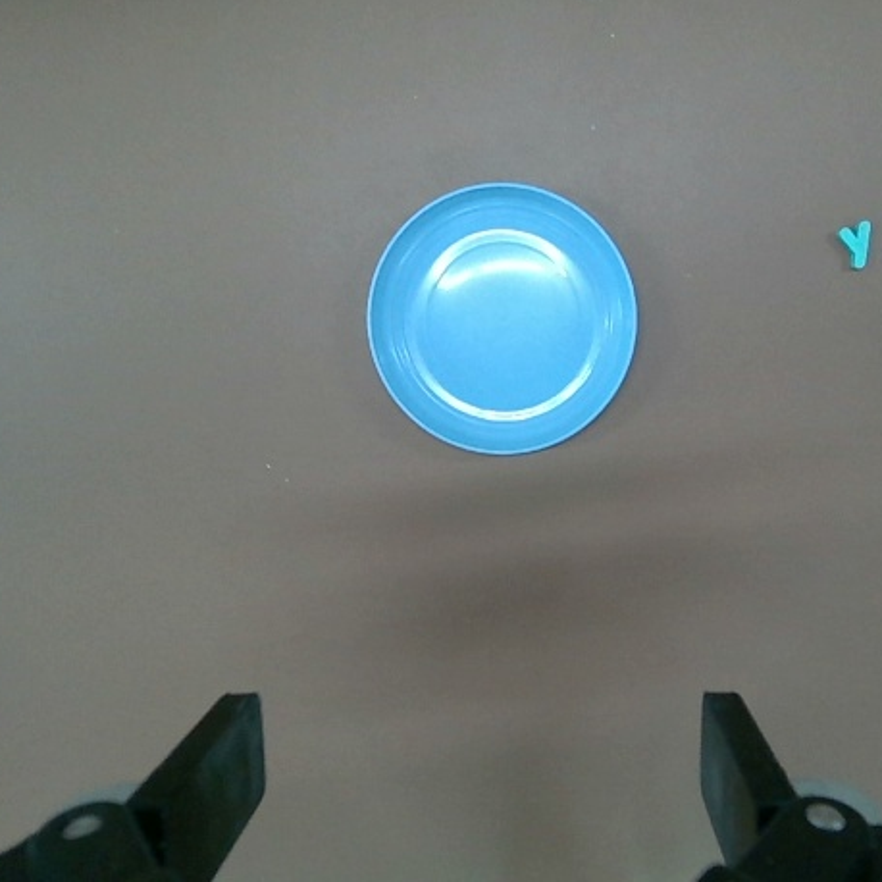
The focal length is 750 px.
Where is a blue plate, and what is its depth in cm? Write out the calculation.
Position in the image: (501, 305)
Edges: (502, 183), (502, 453)
Span in pixels = 453 - 183 = 270 px
Physical span ≈ 19.7 cm
Distance from the camera = focal length × physical span / span in pixels = 750 × 19.7 / 270 = 54.7 cm
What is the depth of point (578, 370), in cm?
56.7
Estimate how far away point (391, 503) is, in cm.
59.0
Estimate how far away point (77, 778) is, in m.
0.629
